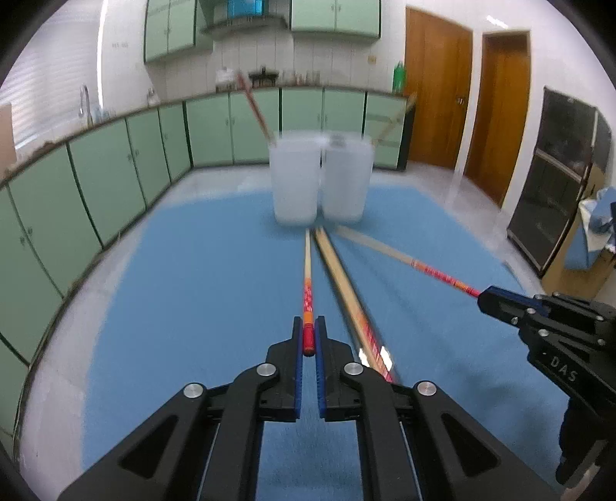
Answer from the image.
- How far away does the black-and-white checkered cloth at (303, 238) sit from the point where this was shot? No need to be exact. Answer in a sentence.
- There isn't a black-and-white checkered cloth in this view.
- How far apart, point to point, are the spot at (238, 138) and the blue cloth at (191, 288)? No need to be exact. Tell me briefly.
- Around 2106 millimetres, point to point.
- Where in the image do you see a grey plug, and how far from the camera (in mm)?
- This photo doesn't show any grey plug.
